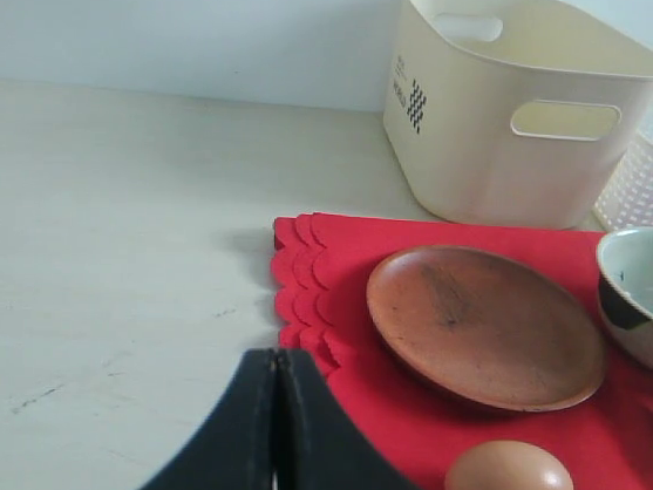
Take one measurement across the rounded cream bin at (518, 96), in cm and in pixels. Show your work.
Physical size ≈ 22.2 cm
Edges: (388, 90), (633, 132)
Apparent size = √((633 − 388)² + (132 − 90)²) = 249 px
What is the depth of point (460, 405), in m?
0.323
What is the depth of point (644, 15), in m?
0.606
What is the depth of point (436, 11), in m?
0.591
